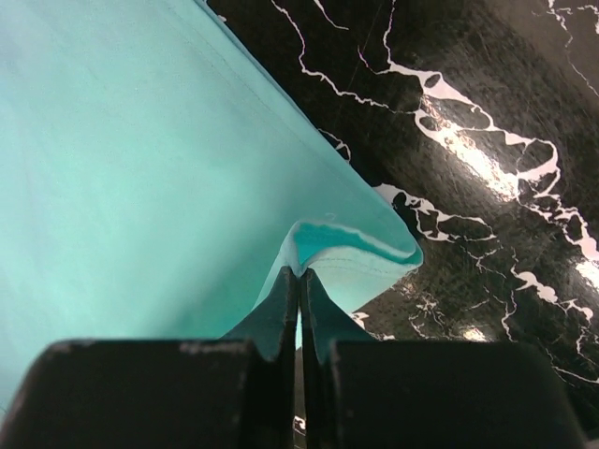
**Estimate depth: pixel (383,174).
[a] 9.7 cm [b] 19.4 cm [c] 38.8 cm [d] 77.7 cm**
[b]

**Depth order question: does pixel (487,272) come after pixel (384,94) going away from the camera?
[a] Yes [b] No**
[a]

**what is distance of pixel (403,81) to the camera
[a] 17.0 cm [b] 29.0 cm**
[a]

